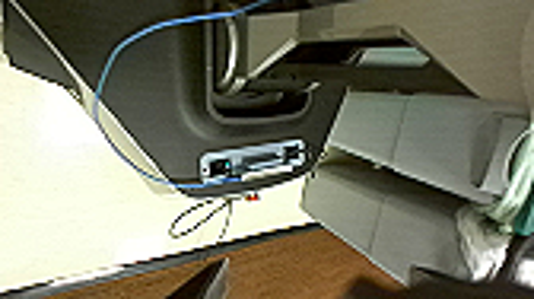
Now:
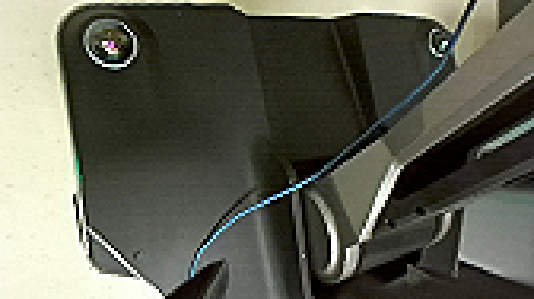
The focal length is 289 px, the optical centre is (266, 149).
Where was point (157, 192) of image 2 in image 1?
out of view
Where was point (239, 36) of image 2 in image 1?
out of view
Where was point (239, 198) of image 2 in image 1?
[157, 17]
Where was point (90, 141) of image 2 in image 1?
out of view
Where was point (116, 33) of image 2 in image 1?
out of view
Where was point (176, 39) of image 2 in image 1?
out of view
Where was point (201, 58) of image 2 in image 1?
out of view
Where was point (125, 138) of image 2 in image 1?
out of view
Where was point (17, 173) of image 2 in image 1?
out of view
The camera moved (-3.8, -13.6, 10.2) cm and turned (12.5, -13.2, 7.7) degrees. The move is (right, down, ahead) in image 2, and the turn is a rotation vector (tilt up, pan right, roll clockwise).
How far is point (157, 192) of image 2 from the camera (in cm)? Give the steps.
In image 1: out of view, so can't triangulate
Depth by eye ≈ 33.3 cm
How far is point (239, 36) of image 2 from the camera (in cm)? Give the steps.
In image 1: out of view, so can't triangulate
Depth by eye ≈ 38.9 cm
